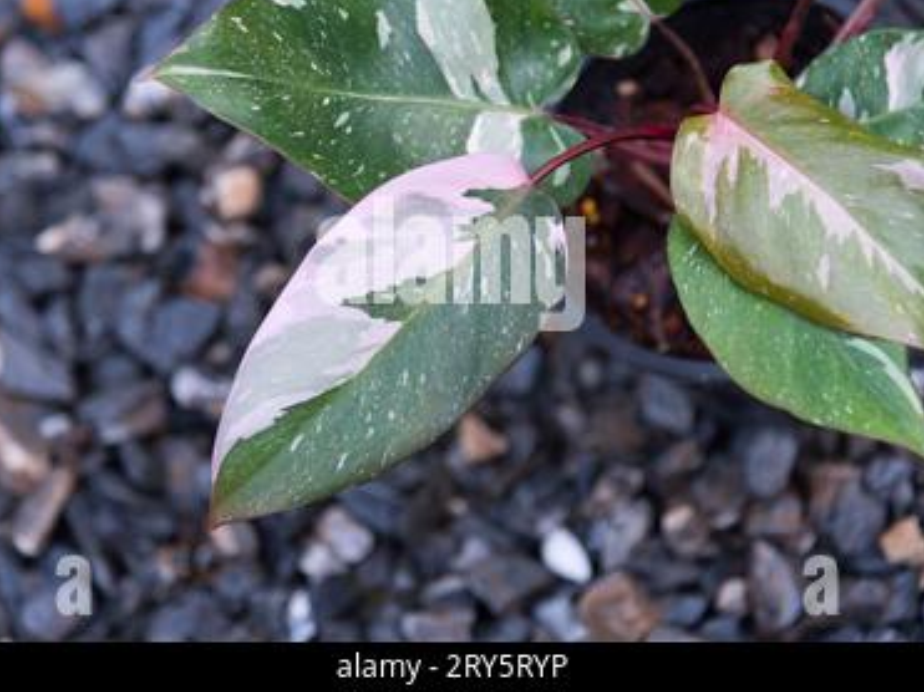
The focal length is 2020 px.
The small stone at pixel <110, 225>, length end to end in cm? Leave out the unit.
4.7

Wider than 5 cm? I mean the small stone at pixel <110, 225>.
nope

Need the pink variegated leaf at pixel <387, 332>'s length. In cm, please. Leave out the unit.
11.2

Teleop here, how wide is the brown pebble at pixel <618, 611> so I can set the jaws in cm? Leave out the unit.
2.2

